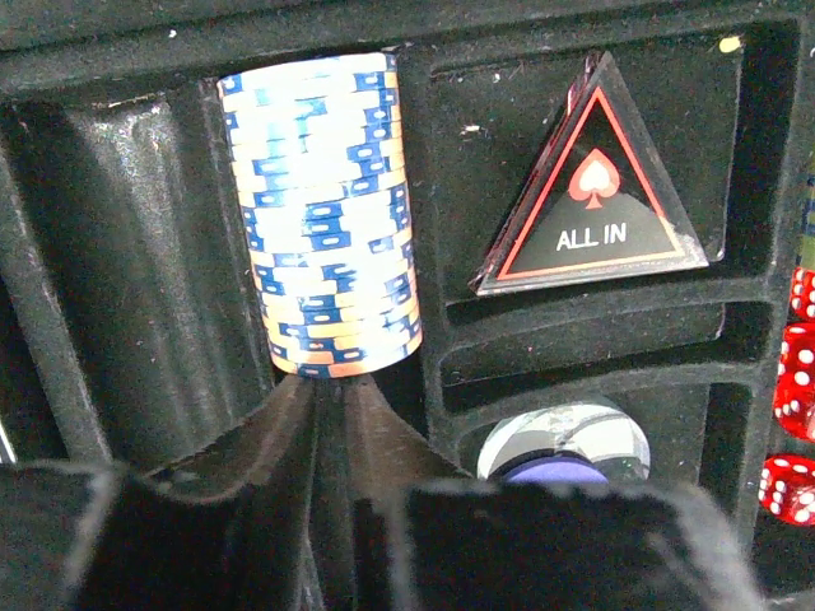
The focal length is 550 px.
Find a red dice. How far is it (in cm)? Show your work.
Pixel: (797, 484)
Edge pixels: (790, 523), (809, 459)
Span in pixels = √((809 - 790)² + (523 - 459)²) = 67 px
Real span ≈ 2.4 cm
Distance = focal length × real span / span in pixels = 550 × 2.4 / 67 = 19.7 cm
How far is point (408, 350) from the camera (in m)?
0.135
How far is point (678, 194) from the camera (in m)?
0.159
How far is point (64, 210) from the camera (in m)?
0.136
